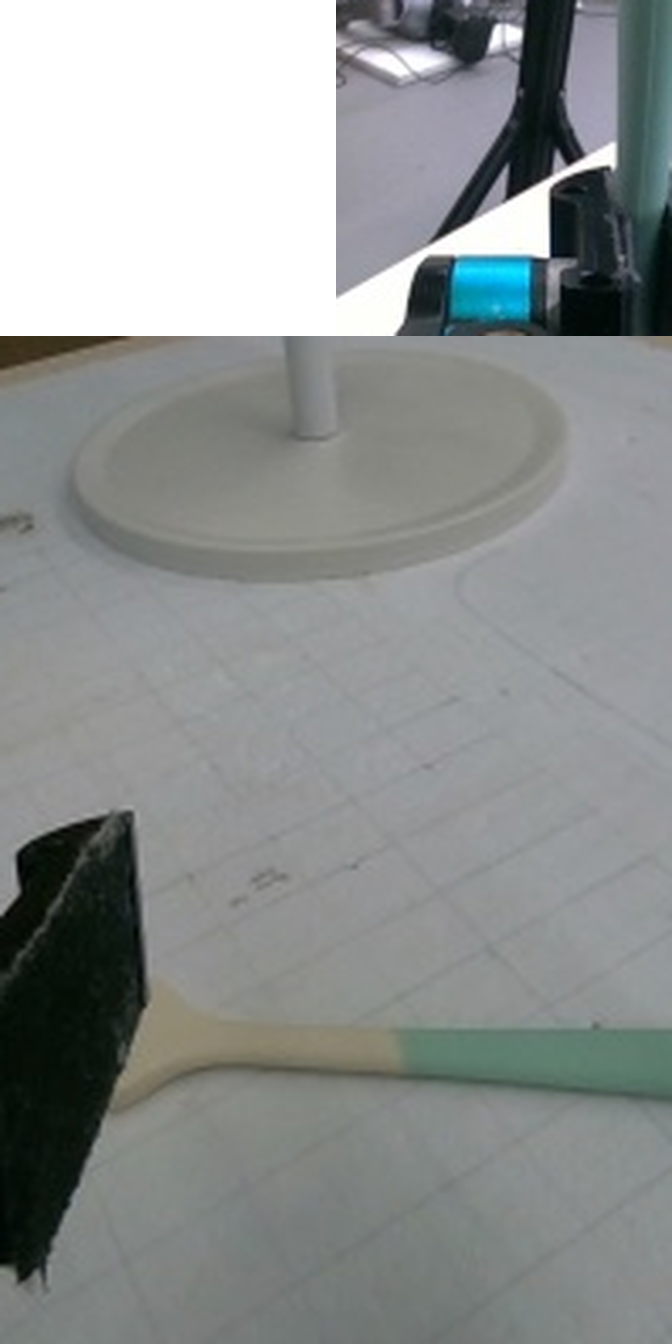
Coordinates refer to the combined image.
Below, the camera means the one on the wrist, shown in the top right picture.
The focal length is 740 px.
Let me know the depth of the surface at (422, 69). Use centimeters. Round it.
249
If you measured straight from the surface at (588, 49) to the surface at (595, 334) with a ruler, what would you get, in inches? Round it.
115
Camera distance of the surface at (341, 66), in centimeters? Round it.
252
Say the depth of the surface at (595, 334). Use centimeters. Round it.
8
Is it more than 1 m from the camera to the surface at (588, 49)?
Yes.
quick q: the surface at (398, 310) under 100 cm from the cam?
Yes.
